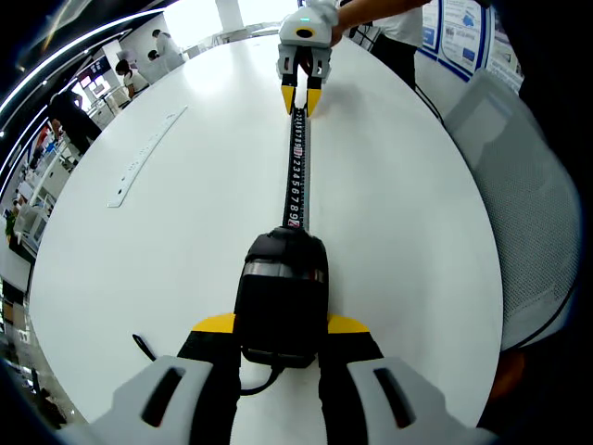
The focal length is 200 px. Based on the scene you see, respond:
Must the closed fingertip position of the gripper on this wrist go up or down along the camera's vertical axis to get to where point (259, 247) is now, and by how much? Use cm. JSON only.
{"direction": "up", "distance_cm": 4.8}

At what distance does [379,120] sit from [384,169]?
121 millimetres

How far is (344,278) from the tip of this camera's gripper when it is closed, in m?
0.065

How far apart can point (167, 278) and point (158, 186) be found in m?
0.146

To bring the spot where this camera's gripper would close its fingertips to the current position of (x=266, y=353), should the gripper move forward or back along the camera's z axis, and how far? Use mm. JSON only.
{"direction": "back", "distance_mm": 38}

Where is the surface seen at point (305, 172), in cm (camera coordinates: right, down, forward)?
(1.8, -5.8, 21.6)

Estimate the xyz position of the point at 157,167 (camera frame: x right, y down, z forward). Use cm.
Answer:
(-22.0, -9.6, 26.5)

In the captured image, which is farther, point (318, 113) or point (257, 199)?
point (318, 113)

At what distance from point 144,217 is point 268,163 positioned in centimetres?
18.6

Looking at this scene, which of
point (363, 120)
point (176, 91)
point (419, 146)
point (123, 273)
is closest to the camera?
point (123, 273)

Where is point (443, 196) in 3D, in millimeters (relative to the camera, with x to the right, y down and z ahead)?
(197, -36, 192)

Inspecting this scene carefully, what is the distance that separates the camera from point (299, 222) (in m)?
0.184

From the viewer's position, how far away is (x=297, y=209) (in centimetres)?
19.1

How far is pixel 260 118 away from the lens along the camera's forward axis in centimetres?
29.3

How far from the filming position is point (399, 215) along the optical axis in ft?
0.610

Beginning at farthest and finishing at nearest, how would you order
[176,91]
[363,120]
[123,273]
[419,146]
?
1. [176,91]
2. [363,120]
3. [419,146]
4. [123,273]

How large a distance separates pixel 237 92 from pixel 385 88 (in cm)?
35.2

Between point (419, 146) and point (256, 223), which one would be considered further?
point (419, 146)

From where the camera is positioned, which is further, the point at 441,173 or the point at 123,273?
the point at 441,173

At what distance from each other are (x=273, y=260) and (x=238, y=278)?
0.316 feet

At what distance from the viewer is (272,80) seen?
0.389 metres

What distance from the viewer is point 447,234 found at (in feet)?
0.554

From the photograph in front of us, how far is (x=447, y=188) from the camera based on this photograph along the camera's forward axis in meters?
0.197

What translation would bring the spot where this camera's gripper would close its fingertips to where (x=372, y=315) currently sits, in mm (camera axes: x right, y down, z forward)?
(67, 19, 28)

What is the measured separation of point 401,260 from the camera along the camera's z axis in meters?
0.164

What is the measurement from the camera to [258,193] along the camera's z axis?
0.214m

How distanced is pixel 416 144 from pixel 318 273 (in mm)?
282
